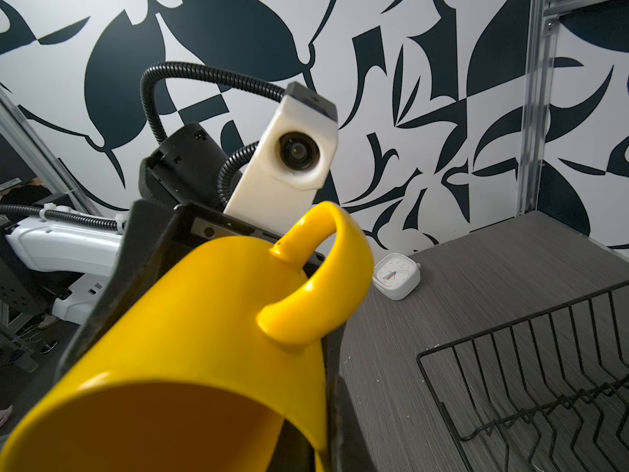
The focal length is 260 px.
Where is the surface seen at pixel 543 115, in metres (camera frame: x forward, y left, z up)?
(0.579, -0.510, 0.251)

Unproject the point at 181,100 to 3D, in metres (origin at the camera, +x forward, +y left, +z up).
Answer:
(0.532, 0.264, 0.251)

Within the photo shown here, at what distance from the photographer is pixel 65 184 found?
58.0 centimetres

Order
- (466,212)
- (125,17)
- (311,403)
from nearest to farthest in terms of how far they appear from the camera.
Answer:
(311,403) → (125,17) → (466,212)

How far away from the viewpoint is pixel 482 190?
68.4cm

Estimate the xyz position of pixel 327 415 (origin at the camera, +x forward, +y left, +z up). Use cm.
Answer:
(7.2, -0.4, -4.6)

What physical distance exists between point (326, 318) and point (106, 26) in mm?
655

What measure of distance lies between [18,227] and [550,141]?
3.052ft

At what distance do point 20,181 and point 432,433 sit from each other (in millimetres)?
910

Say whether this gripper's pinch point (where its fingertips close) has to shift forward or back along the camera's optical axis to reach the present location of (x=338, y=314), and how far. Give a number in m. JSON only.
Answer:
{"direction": "back", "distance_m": 0.028}

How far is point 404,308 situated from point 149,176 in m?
0.50

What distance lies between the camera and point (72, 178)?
584mm

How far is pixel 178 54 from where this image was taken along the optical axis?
0.50 meters

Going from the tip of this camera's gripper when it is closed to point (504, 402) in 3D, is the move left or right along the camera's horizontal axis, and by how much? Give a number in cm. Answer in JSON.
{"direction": "right", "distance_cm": 26.7}

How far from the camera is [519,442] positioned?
0.32 metres

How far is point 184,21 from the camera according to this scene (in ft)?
1.57

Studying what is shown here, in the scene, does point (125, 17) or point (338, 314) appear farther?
point (125, 17)

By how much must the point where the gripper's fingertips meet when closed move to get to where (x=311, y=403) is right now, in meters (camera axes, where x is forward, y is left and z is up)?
(-0.029, 0.002, 0.012)

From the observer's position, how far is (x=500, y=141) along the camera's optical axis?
0.63 metres

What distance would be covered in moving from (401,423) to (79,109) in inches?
30.72

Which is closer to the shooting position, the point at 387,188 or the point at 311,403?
the point at 311,403

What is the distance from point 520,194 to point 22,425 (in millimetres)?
879

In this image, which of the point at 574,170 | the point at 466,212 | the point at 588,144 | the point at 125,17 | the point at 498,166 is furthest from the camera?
the point at 466,212

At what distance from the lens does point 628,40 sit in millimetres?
411

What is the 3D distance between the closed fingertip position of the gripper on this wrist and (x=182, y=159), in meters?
0.17

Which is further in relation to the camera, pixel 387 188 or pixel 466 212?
pixel 466 212

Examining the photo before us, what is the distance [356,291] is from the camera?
0.220 feet
